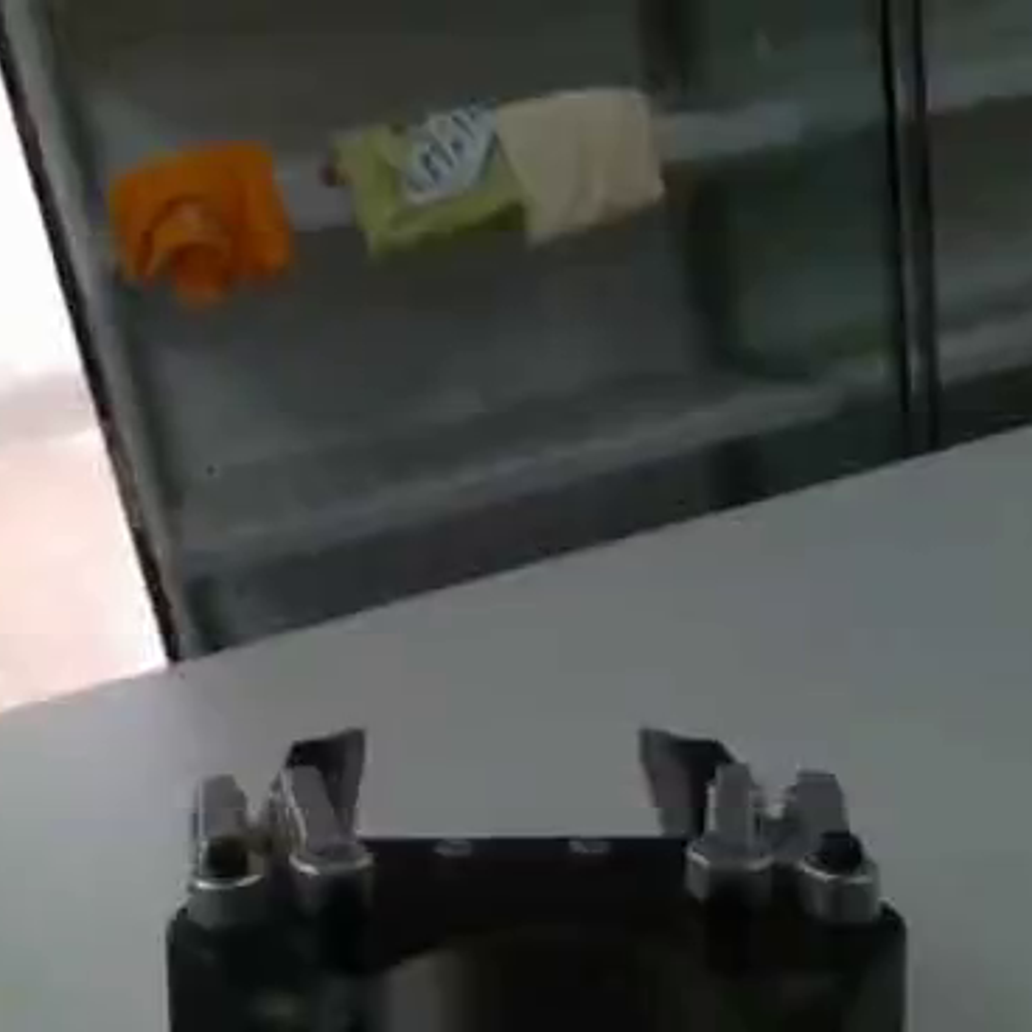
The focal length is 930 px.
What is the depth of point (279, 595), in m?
1.463
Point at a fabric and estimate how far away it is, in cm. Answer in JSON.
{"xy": [579, 150], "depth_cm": 109.3}
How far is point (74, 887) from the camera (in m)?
0.358
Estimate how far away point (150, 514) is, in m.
0.971
